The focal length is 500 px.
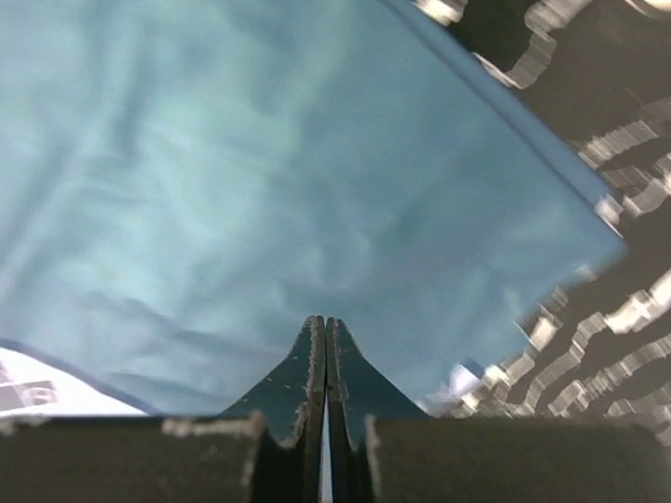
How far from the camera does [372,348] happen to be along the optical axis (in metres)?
0.240

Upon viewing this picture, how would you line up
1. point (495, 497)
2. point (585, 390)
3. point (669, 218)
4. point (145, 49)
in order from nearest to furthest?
1. point (495, 497)
2. point (145, 49)
3. point (669, 218)
4. point (585, 390)

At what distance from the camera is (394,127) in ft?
0.624

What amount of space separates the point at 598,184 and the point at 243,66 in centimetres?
15.1

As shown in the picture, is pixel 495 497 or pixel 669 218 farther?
pixel 669 218

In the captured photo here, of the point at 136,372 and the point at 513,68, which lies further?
the point at 136,372

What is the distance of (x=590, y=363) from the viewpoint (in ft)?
0.854

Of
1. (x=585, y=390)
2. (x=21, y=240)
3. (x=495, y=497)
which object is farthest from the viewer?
(x=585, y=390)

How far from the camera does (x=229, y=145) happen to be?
7.36 inches

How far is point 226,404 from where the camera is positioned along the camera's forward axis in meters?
0.247

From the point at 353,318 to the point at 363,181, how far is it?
0.217 feet

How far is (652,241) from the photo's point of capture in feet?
0.747

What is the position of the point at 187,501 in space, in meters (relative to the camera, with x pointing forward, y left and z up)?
(0.030, 0.009, -0.015)

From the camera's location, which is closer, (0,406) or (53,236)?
(53,236)

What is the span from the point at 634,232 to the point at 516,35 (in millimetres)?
107

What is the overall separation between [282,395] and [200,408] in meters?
0.179

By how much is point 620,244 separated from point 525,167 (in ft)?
0.211

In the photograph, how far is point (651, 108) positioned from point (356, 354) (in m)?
0.167

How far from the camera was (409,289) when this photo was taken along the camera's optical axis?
22.6 cm

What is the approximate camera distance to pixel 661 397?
27.8cm

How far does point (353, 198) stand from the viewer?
0.662 ft

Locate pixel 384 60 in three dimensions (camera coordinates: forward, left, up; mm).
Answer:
(179, -17, 67)

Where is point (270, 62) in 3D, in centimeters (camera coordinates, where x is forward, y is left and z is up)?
(17.5, 2.3, 6.5)
